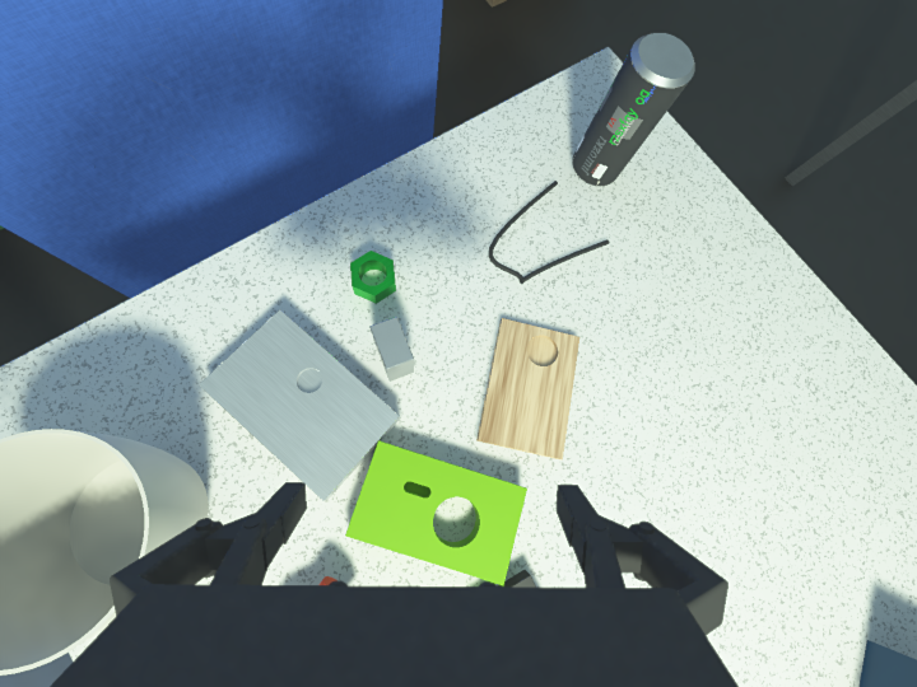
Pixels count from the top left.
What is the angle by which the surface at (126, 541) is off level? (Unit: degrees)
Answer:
0
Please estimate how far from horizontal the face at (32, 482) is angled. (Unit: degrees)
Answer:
82
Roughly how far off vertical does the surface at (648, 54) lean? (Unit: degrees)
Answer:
90
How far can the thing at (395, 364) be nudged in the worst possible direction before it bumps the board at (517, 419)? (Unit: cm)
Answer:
7
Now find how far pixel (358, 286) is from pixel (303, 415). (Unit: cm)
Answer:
12
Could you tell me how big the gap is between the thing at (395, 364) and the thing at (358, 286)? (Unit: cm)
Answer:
4
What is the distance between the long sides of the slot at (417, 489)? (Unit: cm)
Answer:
1
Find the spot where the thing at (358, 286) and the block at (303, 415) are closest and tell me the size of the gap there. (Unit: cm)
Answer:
6
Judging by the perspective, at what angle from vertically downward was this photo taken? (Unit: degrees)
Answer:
16
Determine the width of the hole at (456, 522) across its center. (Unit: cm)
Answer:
4
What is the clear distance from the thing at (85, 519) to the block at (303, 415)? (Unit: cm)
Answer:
5
